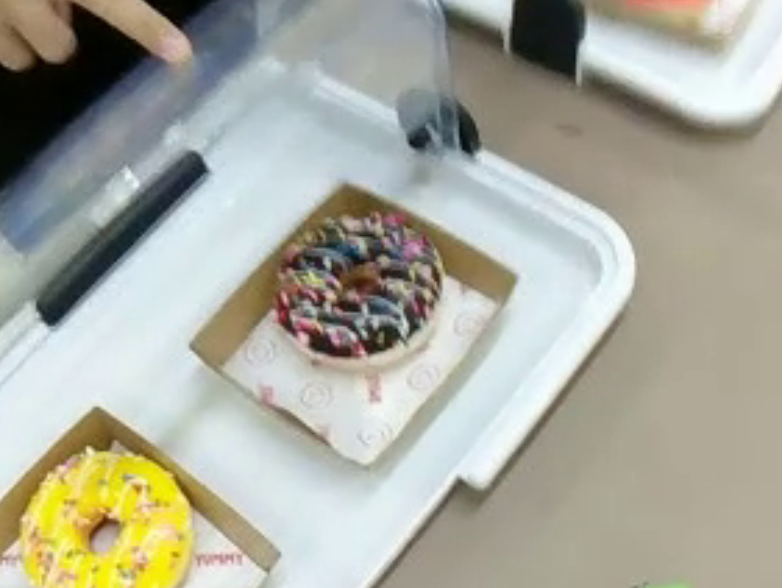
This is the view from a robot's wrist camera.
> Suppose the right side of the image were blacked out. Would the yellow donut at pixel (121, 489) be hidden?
No
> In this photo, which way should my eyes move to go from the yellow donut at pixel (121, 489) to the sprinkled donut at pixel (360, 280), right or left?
Right
